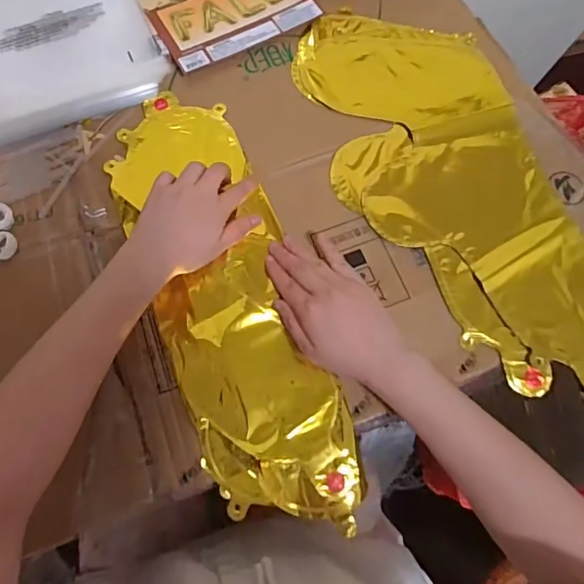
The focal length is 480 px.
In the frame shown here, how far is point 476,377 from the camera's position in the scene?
18.67 inches

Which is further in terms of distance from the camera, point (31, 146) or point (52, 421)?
point (31, 146)

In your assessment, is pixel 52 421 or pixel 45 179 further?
pixel 45 179

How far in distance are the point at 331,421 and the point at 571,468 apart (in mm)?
431

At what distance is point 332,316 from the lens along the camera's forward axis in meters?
0.421

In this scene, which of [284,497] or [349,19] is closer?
[284,497]

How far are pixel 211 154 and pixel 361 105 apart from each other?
18.0cm

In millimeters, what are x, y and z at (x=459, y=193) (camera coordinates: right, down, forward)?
(167, -104, 492)

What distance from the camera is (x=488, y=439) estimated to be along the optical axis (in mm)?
419

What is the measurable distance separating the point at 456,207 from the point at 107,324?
347 millimetres

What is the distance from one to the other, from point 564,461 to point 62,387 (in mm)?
642

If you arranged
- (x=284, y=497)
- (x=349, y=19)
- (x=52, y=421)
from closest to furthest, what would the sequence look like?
(x=52, y=421)
(x=284, y=497)
(x=349, y=19)

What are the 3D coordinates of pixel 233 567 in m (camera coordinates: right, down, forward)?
(-0.052, 0.216, 0.451)

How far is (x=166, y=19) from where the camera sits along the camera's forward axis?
1.687 ft

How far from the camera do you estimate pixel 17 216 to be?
45.6cm

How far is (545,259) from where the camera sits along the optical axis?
0.493 metres

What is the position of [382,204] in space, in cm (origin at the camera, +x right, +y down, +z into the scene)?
(9.1, -9.4, 49.3)

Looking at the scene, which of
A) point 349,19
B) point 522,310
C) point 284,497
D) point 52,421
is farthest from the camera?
point 349,19

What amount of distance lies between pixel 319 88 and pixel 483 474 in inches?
15.51

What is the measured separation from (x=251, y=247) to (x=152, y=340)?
12.6 centimetres

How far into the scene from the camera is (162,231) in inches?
16.11

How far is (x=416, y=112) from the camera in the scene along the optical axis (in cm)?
51.0

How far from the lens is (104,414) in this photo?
0.434 meters
